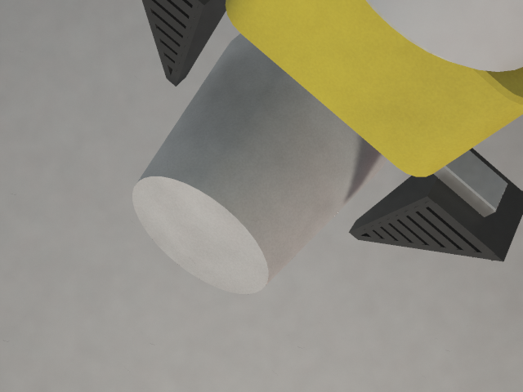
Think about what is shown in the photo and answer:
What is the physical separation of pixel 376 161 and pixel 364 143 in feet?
0.055

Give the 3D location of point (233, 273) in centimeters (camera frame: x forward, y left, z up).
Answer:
(23.2, 1.1, -3.0)

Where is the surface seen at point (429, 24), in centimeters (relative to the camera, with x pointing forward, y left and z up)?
(12.4, -3.5, 3.6)

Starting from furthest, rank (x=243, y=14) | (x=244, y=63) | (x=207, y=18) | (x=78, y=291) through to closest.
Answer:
1. (x=78, y=291)
2. (x=244, y=63)
3. (x=207, y=18)
4. (x=243, y=14)

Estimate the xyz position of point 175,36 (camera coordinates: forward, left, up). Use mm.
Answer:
(204, 30, 55)

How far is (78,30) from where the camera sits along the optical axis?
3.521 feet

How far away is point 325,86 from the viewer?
0.168 m

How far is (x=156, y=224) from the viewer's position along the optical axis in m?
0.239

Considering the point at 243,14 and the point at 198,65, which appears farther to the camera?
the point at 198,65

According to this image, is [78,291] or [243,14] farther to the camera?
[78,291]

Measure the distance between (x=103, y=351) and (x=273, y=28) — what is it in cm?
97.0

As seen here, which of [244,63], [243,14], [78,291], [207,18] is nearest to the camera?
[243,14]

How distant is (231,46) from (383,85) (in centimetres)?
11.3

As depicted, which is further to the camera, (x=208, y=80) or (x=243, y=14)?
(x=208, y=80)

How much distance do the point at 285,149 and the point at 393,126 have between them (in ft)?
0.191

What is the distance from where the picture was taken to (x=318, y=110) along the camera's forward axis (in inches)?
8.83

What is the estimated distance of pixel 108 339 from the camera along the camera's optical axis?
3.404ft

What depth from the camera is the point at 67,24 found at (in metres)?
1.074

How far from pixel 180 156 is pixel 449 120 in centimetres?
9.9

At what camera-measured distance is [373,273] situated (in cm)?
104.4

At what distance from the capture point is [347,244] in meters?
1.047

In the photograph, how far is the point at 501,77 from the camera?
14.1cm

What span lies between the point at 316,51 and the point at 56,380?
1.014m
